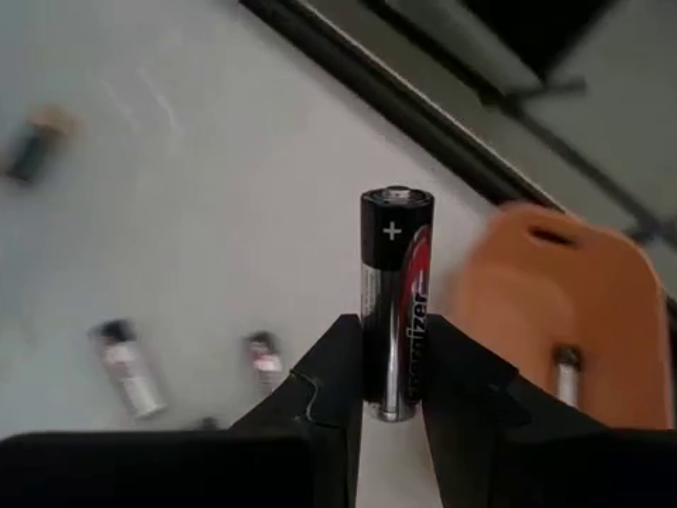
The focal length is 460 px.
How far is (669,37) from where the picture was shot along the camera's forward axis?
1.62 m

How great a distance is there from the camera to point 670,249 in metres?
1.32

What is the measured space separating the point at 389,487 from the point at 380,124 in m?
0.22

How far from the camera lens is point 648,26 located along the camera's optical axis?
1.62 metres

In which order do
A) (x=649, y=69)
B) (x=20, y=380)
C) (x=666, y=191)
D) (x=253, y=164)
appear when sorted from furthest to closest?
(x=649, y=69), (x=666, y=191), (x=253, y=164), (x=20, y=380)

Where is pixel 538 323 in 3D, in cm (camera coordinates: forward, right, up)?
(27.5, 12.1, -4.2)

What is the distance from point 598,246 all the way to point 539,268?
40 mm

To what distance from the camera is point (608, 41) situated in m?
1.55

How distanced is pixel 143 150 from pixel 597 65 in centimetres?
166.6

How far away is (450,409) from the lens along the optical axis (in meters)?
0.07

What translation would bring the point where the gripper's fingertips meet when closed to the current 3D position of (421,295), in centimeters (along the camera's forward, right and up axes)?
(-1.9, 0.4, 1.1)

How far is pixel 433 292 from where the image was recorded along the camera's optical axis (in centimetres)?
27.6

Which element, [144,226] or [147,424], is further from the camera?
[144,226]

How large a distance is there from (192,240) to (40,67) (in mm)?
145

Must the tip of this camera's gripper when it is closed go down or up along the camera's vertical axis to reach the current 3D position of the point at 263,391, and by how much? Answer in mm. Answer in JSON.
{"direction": "down", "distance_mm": 52}

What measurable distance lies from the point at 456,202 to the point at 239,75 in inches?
6.55

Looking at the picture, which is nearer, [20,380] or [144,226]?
[20,380]

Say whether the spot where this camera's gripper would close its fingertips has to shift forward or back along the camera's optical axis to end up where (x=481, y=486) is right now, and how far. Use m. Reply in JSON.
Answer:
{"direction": "back", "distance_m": 0.045}

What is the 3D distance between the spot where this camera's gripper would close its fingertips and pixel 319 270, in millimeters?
159

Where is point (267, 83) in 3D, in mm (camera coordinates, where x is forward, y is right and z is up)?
(304, -47, 113)

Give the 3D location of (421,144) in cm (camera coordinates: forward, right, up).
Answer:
(31.1, 5.6, 7.4)

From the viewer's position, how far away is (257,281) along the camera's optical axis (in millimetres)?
256

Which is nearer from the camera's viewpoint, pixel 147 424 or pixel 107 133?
pixel 147 424

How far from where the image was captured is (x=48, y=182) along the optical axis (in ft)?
0.82

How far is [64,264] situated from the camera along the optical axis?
23.7cm

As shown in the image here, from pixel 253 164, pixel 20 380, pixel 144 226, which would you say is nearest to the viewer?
pixel 20 380

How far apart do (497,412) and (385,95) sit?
0.906 feet
